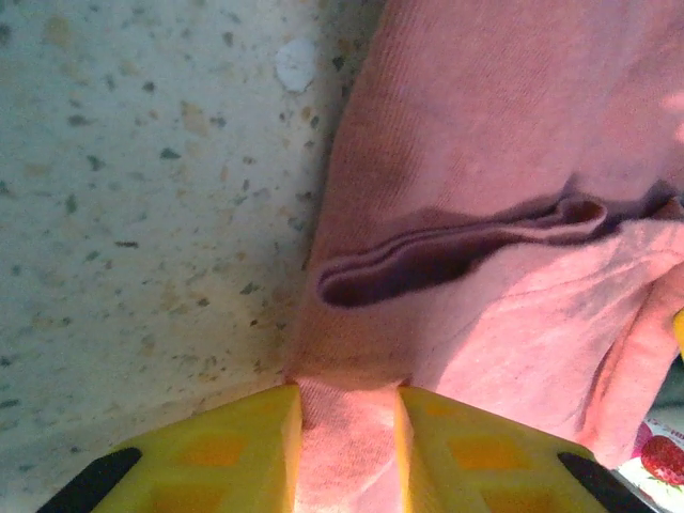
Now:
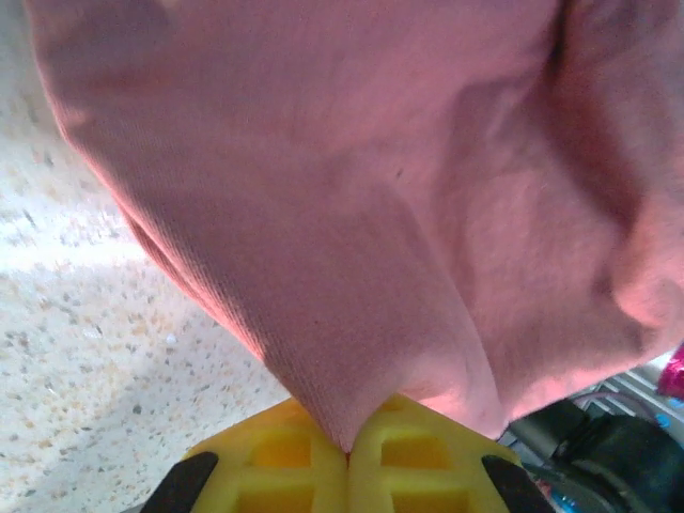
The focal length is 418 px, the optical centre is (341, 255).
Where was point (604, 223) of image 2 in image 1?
out of view
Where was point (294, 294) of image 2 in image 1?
moved
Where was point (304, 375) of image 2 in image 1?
moved
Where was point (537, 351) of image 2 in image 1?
out of view
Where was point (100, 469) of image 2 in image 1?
out of view
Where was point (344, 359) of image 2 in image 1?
moved
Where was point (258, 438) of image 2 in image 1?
on the gripper
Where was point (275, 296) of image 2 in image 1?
moved
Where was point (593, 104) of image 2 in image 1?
out of view
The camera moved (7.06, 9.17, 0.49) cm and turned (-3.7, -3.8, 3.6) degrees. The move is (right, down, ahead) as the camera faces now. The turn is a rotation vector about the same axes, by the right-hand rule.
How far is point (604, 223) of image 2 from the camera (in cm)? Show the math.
Same point in image 1: out of view, so can't triangulate
Depth ≈ 17.0 cm
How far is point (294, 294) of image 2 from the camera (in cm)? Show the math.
Same point in image 1: it moved, so can't triangulate
Depth ≈ 8.1 cm
